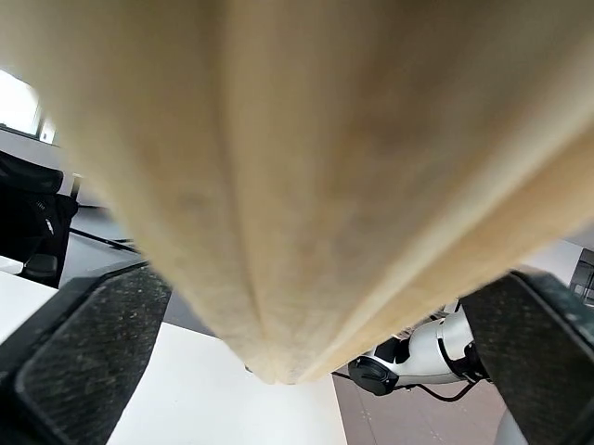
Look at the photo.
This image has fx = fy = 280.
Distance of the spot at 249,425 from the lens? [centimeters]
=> roughly 42.5 centimetres
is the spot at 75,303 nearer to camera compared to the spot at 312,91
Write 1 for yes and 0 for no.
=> 1
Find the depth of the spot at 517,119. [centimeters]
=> roughly 10.5 centimetres
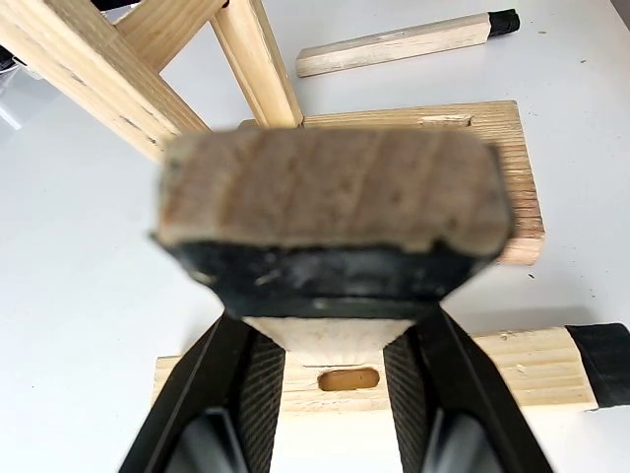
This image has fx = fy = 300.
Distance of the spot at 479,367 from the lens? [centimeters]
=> roughly 6.1 centimetres
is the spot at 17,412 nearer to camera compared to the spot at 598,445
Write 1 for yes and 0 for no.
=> 0
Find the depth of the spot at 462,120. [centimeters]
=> roughly 22.9 centimetres
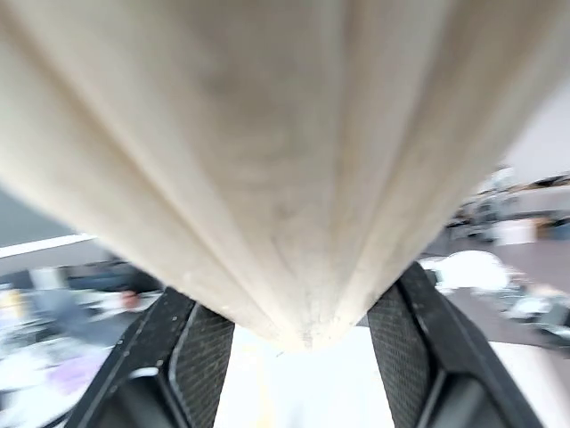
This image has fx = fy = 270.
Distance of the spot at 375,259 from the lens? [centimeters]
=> roughly 6.1 centimetres
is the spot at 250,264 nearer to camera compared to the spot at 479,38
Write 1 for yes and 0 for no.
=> 0
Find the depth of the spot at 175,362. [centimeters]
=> roughly 5.5 centimetres
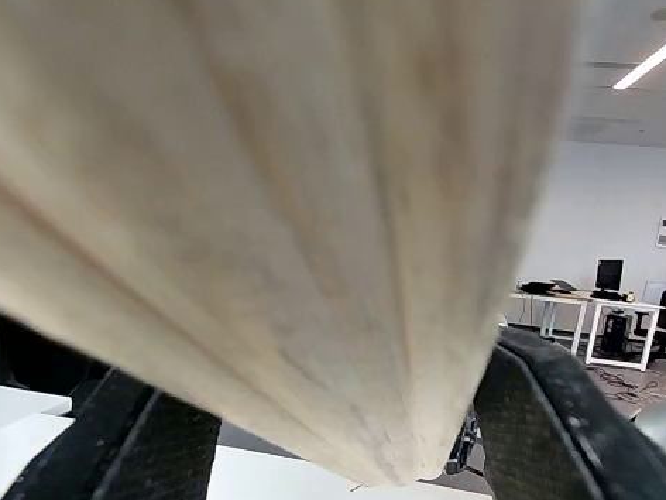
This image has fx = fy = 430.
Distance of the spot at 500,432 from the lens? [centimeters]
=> roughly 7.1 centimetres
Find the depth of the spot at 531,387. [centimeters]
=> roughly 6.2 centimetres
